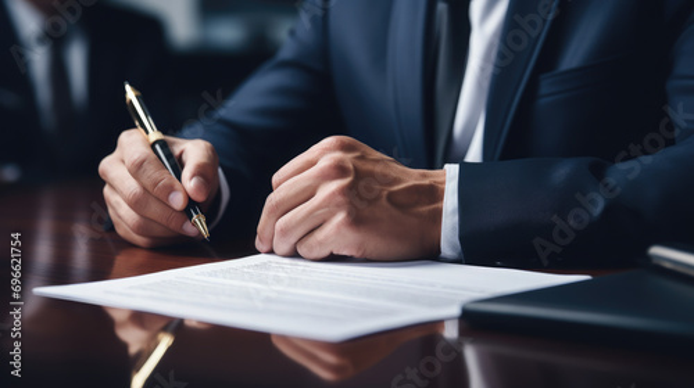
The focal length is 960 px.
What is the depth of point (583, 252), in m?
0.655
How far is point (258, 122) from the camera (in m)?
1.022
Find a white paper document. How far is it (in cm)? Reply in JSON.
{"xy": [308, 293], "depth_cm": 55.5}
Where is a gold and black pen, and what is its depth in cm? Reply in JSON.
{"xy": [161, 151], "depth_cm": 76.0}
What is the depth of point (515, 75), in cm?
84.7
